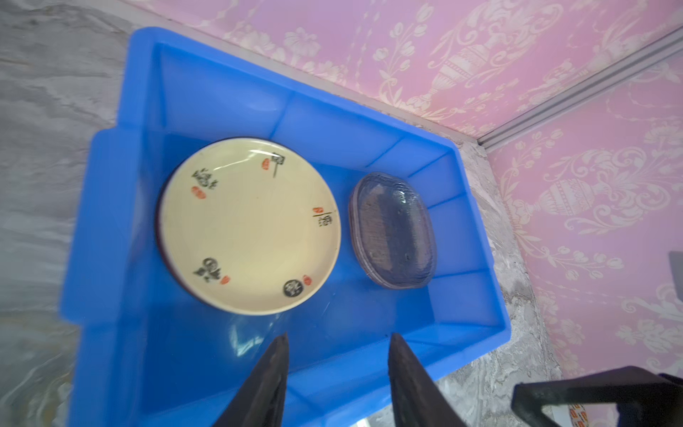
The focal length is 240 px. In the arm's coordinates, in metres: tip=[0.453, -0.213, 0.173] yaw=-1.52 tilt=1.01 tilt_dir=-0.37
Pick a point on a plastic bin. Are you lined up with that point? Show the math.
Plastic bin: pixel (110, 228)
Going straight down, the gripper lands at: (240, 335)
Offset right in the image ≈ -0.089 m
Offset up in the image ≈ 0.047 m
Image right, in the arm's axes = (cos(yaw), sin(yaw)) = (cos(-1.52), sin(-1.52)) = (0.051, -0.999)
Image up, in the arm's axes = (-sin(yaw), cos(yaw)) = (0.999, 0.051)
Move = offset right × image right + offset up × image up = -0.089 × (0.051, -0.999) + 0.047 × (0.999, 0.051) = (0.042, 0.091) m
Target = tip + move = (0.453, -0.213) + (0.042, 0.091) = (0.495, -0.122) m
Distance to move = √(0.042² + 0.091²) = 0.100 m
Lined up (within 0.02 m)? 0.100 ≥ 0.02, so no
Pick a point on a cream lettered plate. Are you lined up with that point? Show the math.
Cream lettered plate: pixel (251, 225)
Going straight down, the gripper lands at: (240, 335)
Offset right in the image ≈ -0.010 m, after correcting for the viewing angle (in raw pixels, the point is right of the landing spot)
Offset up in the image ≈ 0.086 m
Image right, in the arm's axes = (cos(yaw), sin(yaw)) = (cos(-1.52), sin(-1.52)) = (0.051, -0.999)
Image up, in the arm's axes = (-sin(yaw), cos(yaw)) = (0.999, 0.051)
Move = offset right × image right + offset up × image up = -0.010 × (0.051, -0.999) + 0.086 × (0.999, 0.051) = (0.085, 0.014) m
Target = tip + move = (0.453, -0.213) + (0.085, 0.014) = (0.538, -0.199) m
Distance to move = √(0.085² + 0.014²) = 0.086 m
Lined up (within 0.02 m)? 0.086 ≥ 0.02, so no
